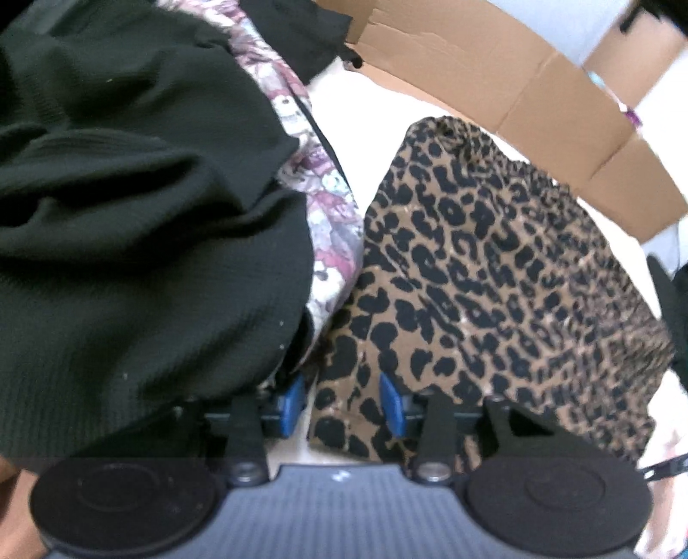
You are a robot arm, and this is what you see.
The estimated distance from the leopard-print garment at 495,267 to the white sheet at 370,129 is 6.2 inches.
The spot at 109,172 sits 2.6 inches from the camera.
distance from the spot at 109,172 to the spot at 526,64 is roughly 21.6 inches
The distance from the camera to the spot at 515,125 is 16.7 inches.
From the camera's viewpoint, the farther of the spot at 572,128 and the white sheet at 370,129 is the spot at 572,128.
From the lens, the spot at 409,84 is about 17.5 inches away.
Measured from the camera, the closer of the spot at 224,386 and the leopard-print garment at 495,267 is the spot at 224,386.
